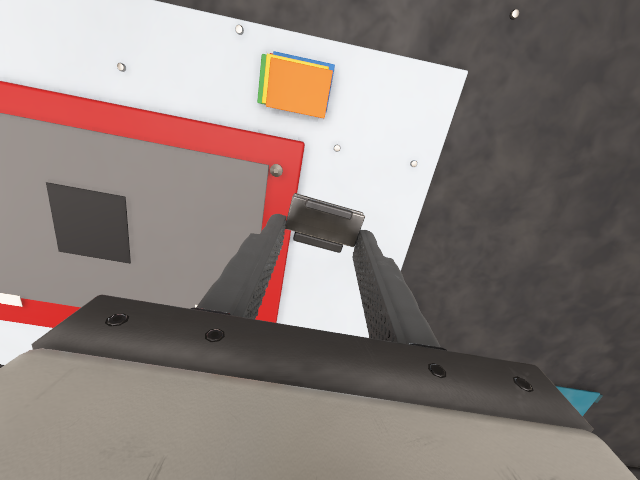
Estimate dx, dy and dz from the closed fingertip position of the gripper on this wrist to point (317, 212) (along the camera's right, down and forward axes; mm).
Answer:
(-2, -17, -14)

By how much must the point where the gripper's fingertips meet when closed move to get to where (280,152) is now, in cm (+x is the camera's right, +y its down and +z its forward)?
(-4.9, -10.6, 13.0)

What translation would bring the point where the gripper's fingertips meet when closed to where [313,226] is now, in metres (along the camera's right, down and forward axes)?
(-0.005, -0.007, -0.010)

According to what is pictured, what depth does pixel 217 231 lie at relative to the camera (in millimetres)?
375

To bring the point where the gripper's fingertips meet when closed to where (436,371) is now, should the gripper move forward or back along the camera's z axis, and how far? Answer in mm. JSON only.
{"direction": "back", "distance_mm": 137}

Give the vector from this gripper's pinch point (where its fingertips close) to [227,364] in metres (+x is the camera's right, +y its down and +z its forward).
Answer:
(-0.021, 0.031, -0.147)

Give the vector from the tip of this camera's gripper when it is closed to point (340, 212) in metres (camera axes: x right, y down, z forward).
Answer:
(0.014, -0.017, -0.020)

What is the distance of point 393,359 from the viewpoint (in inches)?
2.87

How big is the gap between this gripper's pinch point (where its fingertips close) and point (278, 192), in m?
0.17

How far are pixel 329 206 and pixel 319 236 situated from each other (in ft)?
0.08

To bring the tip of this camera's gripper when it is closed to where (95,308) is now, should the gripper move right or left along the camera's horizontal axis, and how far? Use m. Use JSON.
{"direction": "left", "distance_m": 0.058}

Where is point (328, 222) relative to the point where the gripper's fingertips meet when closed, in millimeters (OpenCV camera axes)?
(6, -10, -12)

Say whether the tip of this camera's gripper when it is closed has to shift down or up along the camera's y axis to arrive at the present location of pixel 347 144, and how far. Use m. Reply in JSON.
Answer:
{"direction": "up", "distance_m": 0.117}

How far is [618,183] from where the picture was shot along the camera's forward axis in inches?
14.26

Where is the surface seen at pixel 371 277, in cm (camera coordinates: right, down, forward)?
(2.7, 2.0, 14.4)

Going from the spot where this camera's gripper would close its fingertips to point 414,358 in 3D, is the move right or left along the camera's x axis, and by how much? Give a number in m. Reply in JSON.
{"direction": "right", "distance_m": 0.026}

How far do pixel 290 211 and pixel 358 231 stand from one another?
51mm

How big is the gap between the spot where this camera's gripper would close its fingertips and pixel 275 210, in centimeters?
17.3

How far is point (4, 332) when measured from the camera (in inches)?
18.04

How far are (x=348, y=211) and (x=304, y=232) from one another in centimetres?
3.6
